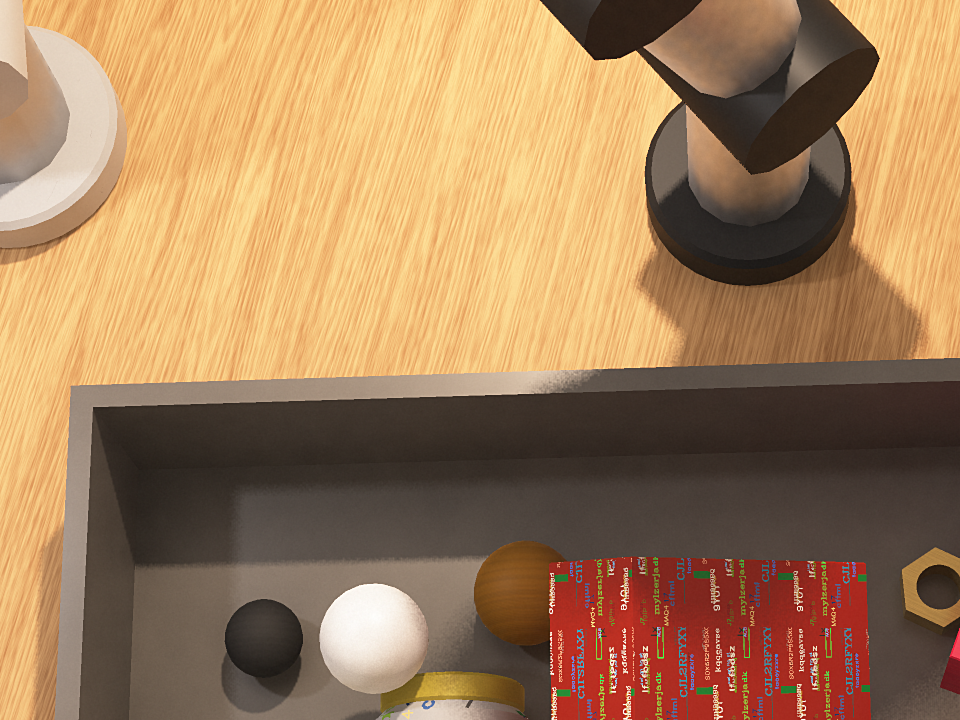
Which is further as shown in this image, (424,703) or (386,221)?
(386,221)

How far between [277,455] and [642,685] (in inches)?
13.57

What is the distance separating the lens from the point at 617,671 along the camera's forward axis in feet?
4.060

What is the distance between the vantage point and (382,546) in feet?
4.924

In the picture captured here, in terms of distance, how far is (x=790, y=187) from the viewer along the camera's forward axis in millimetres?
1479

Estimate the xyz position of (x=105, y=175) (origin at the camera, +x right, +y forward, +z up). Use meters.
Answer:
(-0.219, 1.567, 0.108)

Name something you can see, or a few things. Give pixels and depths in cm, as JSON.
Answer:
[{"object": "nut", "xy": [911, 597], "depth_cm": 144.5}]

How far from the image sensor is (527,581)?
1429mm

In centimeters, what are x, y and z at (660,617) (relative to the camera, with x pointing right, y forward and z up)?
(8.4, 124.1, -11.9)

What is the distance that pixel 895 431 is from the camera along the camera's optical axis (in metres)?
1.464

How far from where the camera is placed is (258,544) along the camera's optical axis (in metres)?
1.508

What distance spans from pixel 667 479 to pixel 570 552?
6.8 centimetres

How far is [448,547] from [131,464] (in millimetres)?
185

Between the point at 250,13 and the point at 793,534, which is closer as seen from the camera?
the point at 793,534

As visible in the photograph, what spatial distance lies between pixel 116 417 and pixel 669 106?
38.2 cm

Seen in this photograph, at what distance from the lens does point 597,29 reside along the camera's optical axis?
1.087m

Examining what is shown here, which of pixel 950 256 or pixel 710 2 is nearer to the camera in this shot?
pixel 710 2

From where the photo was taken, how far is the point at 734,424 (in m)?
1.451
